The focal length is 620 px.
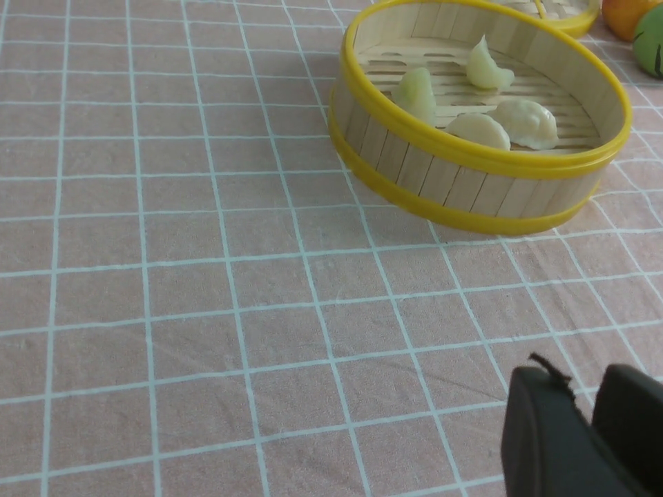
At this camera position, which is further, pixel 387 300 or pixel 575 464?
pixel 387 300

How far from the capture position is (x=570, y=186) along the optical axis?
44.2 cm

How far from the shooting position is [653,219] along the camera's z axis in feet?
1.70

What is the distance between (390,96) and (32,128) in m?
0.27

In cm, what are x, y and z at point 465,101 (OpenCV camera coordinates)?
(11.1, -12.2, 51.9)

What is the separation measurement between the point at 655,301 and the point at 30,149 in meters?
0.45

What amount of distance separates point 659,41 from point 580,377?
1.418 ft

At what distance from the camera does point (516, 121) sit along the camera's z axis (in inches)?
19.29

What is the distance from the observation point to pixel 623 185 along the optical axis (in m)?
0.54

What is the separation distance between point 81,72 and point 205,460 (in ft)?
1.10

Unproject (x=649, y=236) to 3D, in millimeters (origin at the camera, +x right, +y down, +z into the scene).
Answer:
(255, -10, 502)

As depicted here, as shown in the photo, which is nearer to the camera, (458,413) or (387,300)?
(458,413)

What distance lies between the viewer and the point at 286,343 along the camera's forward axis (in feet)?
1.18

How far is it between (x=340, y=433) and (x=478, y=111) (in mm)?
303

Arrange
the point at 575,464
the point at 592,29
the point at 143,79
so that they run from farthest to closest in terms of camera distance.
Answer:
1. the point at 592,29
2. the point at 143,79
3. the point at 575,464

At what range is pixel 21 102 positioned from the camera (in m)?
0.46

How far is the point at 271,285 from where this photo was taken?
1.270 ft

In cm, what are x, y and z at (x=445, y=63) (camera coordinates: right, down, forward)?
(10.2, -16.4, 55.7)

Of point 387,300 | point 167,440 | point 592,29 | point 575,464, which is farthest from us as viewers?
point 592,29

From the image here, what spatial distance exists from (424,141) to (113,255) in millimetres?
211

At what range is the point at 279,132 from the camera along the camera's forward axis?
494 mm

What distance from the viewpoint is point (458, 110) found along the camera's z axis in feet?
1.67

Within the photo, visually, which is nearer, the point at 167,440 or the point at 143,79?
the point at 167,440
